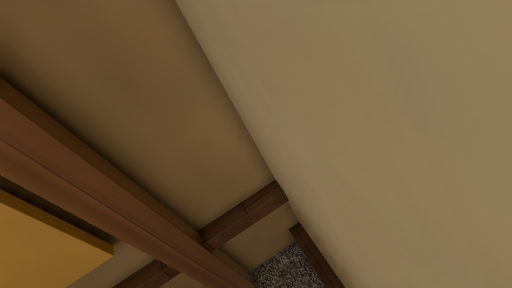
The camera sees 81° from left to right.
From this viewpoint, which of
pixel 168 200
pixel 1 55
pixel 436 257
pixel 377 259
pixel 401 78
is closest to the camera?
pixel 401 78

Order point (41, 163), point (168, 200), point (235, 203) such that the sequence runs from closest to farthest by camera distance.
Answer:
point (41, 163) < point (168, 200) < point (235, 203)

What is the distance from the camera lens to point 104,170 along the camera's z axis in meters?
0.544

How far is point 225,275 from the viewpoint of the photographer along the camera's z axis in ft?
3.189

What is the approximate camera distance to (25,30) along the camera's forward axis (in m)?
0.410

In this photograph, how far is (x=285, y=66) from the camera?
0.521 ft

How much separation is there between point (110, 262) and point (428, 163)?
34.10 inches

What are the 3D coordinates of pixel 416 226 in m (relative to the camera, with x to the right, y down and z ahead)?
(0.068, 0.035, 0.125)

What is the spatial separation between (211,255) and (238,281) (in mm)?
251

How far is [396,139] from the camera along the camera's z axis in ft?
0.320

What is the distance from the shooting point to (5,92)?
409mm

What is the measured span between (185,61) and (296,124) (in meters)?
0.383

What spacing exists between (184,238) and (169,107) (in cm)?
35.6

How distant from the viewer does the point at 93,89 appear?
0.497 m

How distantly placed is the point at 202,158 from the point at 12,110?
1.203 feet

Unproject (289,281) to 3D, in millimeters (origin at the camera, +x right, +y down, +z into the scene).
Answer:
(124, 510, 1104)

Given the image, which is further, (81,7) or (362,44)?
(81,7)

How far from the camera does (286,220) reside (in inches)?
41.56

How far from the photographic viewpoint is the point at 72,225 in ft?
2.037

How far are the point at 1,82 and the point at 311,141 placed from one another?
45.3 cm

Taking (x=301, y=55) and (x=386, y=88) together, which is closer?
(x=386, y=88)

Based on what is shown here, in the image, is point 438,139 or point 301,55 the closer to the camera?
point 438,139

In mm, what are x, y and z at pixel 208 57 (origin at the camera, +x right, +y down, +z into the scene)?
(-84, -154, 529)
